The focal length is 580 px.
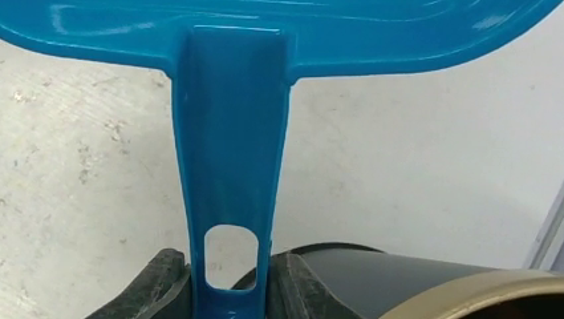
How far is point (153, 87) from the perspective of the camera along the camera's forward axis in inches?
17.96

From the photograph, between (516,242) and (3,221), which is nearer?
(3,221)

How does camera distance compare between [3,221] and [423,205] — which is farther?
[423,205]

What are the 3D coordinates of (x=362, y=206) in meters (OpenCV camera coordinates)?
(0.067, 0.040, 0.487)

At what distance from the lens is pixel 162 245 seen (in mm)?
444

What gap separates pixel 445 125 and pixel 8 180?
0.36 m

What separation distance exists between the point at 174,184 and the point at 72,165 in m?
0.08

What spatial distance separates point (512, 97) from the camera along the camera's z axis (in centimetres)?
53.3

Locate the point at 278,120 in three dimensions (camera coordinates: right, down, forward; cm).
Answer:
(-0.1, -0.7, 10.9)

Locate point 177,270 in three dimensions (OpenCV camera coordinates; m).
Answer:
(-0.023, 0.024, 0.123)

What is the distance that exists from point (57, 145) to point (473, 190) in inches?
13.77

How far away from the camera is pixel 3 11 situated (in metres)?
0.10

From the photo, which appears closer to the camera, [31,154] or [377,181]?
[31,154]

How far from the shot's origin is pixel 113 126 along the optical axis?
1.460 ft

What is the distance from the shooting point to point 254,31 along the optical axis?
3.98 inches

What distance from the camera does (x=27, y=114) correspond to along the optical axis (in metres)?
0.43

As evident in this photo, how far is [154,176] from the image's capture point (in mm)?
448

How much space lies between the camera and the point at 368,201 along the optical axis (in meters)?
0.49

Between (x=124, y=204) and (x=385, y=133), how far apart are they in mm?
225

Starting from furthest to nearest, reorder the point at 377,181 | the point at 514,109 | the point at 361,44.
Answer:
1. the point at 514,109
2. the point at 377,181
3. the point at 361,44

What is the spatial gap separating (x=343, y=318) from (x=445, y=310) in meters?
0.12

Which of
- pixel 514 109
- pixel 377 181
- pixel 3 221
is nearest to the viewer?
pixel 3 221
